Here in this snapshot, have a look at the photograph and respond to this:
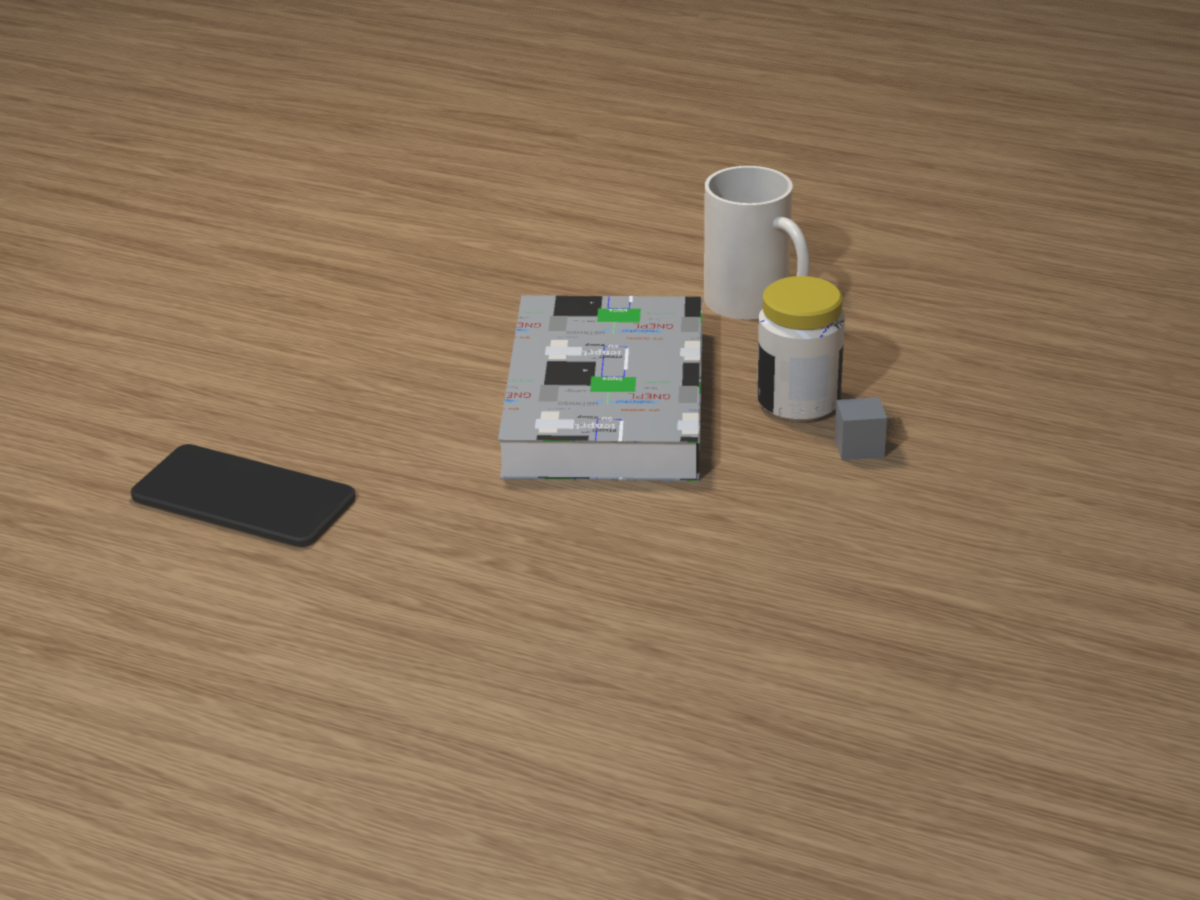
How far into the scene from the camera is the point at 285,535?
1.503 m

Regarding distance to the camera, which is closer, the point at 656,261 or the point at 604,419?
the point at 604,419

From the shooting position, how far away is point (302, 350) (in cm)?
172.9

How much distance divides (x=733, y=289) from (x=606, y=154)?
0.330 metres

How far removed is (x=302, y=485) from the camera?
5.096 ft

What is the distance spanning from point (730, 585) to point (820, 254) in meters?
0.481

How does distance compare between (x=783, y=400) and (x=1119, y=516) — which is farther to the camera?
(x=783, y=400)

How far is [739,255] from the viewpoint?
5.662 feet

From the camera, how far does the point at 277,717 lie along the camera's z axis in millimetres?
1351

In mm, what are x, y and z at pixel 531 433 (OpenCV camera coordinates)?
(-50, -12, 1557)

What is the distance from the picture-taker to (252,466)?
1575 mm

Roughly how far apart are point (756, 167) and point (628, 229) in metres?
0.176

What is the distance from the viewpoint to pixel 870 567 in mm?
1471

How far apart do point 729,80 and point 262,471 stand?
0.800 meters

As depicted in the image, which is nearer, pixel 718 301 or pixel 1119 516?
pixel 1119 516

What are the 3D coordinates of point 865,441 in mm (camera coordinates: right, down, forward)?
(195, -6, 1574)

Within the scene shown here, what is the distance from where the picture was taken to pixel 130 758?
1322mm
